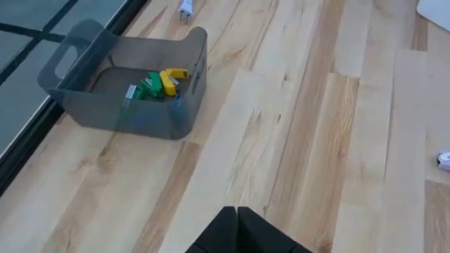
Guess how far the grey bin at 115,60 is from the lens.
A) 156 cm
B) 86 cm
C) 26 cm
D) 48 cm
D) 48 cm
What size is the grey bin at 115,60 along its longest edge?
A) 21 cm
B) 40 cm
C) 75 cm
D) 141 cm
A) 21 cm
